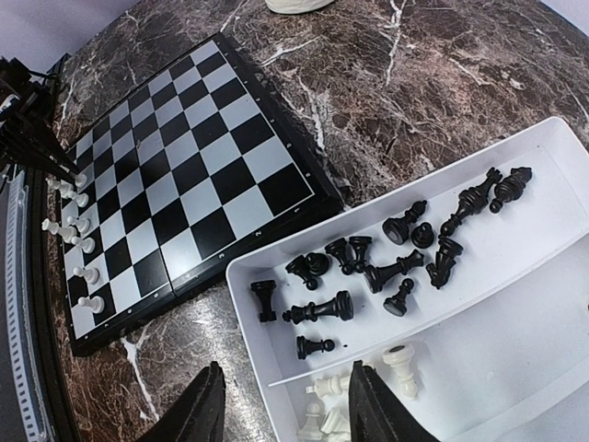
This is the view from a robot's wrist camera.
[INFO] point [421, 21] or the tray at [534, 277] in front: tray at [534, 277]
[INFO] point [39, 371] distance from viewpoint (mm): 261
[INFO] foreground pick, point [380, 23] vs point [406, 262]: point [406, 262]
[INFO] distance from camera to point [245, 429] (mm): 189
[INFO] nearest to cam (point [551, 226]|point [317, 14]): point [551, 226]
